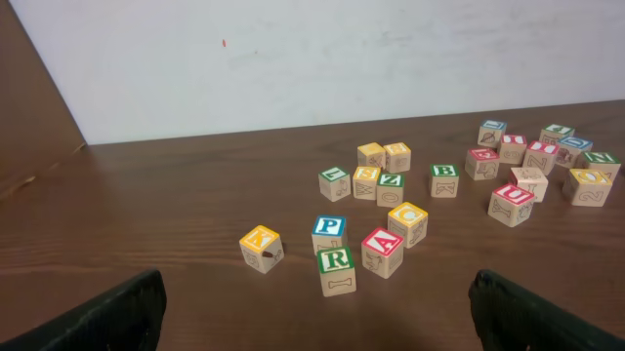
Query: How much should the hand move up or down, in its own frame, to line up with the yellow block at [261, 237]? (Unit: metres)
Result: 0.121 metres down
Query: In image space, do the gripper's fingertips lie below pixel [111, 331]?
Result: no
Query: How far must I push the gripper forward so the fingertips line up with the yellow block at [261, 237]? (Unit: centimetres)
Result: about 18.4 centimetres
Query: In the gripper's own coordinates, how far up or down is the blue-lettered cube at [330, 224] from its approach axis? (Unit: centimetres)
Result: 11.2 centimetres down
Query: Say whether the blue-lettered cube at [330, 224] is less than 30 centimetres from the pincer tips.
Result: yes
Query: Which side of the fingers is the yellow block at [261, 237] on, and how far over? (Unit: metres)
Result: 0.053 metres left
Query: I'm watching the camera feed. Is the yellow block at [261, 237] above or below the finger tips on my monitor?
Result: above
